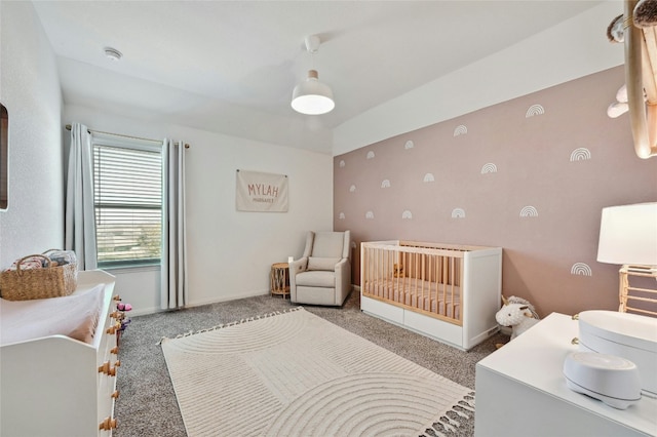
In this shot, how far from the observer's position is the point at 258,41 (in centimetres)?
219

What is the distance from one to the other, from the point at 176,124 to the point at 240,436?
3.27m

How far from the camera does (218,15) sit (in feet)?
6.31

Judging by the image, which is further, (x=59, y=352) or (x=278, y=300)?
(x=278, y=300)

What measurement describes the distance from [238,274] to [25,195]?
242cm

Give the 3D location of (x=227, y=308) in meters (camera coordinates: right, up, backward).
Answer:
(-1.24, -1.10, -3.27)

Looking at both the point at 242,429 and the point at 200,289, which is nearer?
the point at 242,429

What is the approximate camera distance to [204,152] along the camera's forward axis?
3.45 meters

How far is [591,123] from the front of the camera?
80.1 inches

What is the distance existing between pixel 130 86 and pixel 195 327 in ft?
8.31

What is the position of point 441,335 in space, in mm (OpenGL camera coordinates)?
(1008, -1045, -2379)

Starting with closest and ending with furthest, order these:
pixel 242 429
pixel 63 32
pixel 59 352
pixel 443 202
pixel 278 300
pixel 59 352 → pixel 242 429 → pixel 63 32 → pixel 443 202 → pixel 278 300

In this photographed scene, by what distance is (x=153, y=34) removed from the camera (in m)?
2.09

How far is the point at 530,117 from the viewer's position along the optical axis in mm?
2340

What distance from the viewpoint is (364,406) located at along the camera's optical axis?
5.11 feet

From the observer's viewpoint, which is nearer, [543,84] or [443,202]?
[543,84]

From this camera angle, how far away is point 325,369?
1.93 meters

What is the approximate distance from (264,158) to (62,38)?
2.21 metres

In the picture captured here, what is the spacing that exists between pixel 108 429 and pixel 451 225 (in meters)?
3.00

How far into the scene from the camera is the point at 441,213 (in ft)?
9.89

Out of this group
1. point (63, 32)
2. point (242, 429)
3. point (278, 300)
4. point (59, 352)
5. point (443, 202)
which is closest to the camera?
point (59, 352)

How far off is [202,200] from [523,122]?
11.7 feet

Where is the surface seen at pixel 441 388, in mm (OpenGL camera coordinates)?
(729, -1092, -1720)
